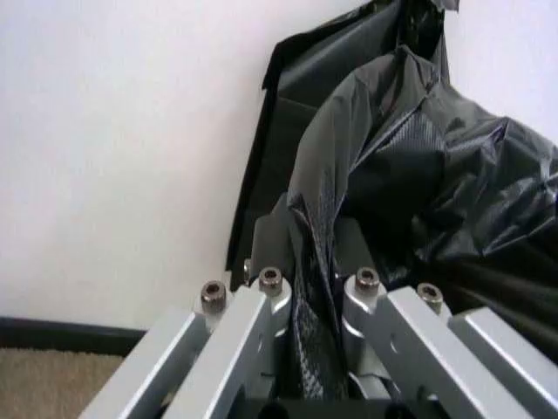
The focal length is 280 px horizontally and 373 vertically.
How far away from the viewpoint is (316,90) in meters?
0.337

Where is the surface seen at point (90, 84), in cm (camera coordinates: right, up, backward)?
(-20.6, 10.6, -31.0)

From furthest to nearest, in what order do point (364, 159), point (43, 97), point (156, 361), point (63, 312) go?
1. point (63, 312)
2. point (43, 97)
3. point (364, 159)
4. point (156, 361)

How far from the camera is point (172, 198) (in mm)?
394

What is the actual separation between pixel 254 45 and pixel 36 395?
500 millimetres

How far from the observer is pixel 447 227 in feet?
0.493

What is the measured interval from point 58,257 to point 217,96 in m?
0.286

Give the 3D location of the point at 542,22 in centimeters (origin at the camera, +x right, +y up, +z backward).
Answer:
(37.0, 19.8, -39.3)

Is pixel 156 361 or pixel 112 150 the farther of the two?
pixel 112 150

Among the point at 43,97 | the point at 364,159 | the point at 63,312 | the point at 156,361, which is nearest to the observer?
the point at 156,361

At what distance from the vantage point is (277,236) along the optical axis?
0.372 ft

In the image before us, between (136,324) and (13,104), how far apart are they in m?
0.303

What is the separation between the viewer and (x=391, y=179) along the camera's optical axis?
0.460 feet

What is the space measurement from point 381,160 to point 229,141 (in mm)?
270

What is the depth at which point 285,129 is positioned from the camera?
349mm

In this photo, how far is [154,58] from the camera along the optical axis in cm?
31.2

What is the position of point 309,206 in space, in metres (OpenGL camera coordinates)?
(0.012, 0.002, -0.107)

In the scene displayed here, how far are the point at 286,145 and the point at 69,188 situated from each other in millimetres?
279

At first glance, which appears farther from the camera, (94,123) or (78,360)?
(78,360)

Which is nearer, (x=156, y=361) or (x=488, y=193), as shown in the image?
(x=156, y=361)

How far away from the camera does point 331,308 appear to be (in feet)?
0.317

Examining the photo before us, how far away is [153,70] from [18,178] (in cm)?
19.5

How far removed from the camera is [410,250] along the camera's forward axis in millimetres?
155
